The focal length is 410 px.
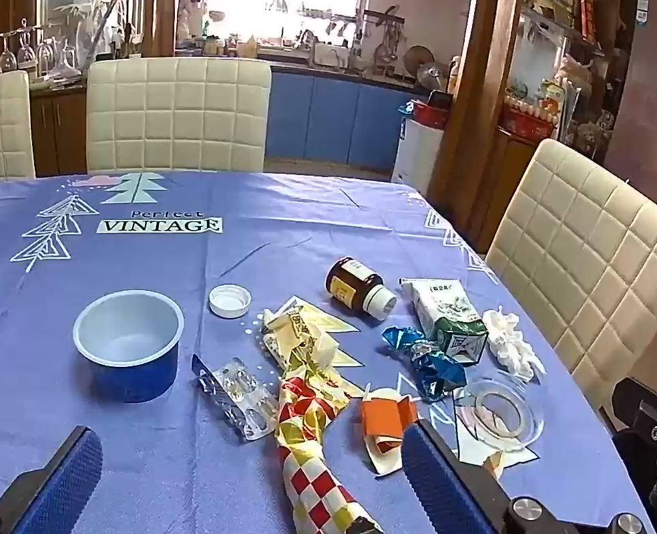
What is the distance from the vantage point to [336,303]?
17.16 inches

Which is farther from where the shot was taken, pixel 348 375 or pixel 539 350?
pixel 539 350

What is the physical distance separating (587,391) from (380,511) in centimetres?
47.8

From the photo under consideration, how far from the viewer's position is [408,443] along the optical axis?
0.108m

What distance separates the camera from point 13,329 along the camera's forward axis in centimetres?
30.4

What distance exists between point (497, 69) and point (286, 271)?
1.829 meters

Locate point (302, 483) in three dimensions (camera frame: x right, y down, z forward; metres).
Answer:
(-0.011, 0.124, 0.214)

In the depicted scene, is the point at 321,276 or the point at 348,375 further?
the point at 321,276

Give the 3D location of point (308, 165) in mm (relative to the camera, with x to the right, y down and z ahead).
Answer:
(-147, -826, 3276)

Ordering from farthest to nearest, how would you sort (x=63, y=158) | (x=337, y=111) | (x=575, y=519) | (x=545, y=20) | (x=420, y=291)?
(x=337, y=111) → (x=545, y=20) → (x=63, y=158) → (x=420, y=291) → (x=575, y=519)

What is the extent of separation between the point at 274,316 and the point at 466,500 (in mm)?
294

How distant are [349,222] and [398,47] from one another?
3483mm

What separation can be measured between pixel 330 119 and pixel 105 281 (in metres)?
3.066

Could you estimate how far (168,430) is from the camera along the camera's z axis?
0.263 meters

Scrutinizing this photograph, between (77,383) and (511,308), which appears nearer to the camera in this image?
(77,383)

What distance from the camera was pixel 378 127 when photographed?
3.311 m

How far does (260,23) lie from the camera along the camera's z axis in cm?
302.6

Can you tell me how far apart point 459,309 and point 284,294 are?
0.186m

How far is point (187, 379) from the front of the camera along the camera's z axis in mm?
309

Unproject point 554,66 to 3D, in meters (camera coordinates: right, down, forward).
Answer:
(1.361, -1.177, 1.924)

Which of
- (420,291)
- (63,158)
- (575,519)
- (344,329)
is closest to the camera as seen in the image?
(575,519)

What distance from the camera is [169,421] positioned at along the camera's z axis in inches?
10.64

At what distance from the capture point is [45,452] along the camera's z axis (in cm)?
21.7
